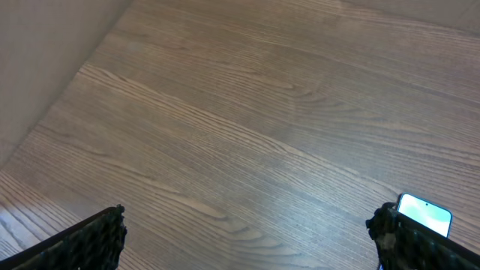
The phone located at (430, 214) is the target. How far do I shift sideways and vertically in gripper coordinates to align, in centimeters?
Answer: 30.3 cm right; 21.1 cm down
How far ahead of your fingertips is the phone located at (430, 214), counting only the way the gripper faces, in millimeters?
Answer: 220 mm
